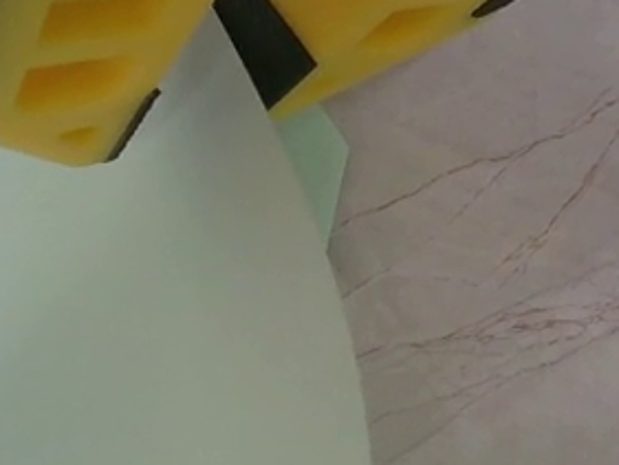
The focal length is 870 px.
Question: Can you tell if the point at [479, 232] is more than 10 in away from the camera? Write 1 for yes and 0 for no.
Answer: 0

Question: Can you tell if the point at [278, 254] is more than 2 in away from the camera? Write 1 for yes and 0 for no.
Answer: 1

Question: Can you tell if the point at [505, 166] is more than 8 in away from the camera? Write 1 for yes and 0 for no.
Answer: 0

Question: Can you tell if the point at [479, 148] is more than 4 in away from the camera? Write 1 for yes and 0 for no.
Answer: 1

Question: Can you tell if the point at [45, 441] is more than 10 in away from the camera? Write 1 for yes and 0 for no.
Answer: 0

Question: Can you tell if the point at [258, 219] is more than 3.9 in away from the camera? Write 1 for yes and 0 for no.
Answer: 1

